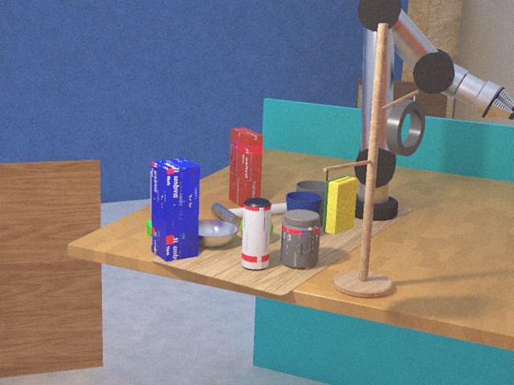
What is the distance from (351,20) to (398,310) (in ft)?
12.05

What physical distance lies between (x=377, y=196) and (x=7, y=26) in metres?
2.75

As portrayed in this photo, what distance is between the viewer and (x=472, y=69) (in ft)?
15.55

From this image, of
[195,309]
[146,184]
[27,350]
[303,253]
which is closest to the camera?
[303,253]

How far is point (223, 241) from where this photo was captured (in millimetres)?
1691

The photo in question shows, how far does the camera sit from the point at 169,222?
5.280 ft

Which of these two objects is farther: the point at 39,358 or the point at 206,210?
the point at 39,358

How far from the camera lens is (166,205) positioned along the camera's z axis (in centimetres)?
159.7

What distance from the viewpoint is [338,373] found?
2705 millimetres

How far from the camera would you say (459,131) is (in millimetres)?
2355

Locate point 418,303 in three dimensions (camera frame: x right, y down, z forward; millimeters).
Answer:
(290, 199, 1486)

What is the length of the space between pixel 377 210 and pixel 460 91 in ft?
1.08

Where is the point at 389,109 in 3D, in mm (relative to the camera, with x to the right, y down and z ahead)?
(303, -190, 1895)

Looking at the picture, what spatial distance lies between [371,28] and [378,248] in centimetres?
48.3

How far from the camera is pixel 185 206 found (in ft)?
5.31

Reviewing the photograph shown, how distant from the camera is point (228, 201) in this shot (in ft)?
6.71
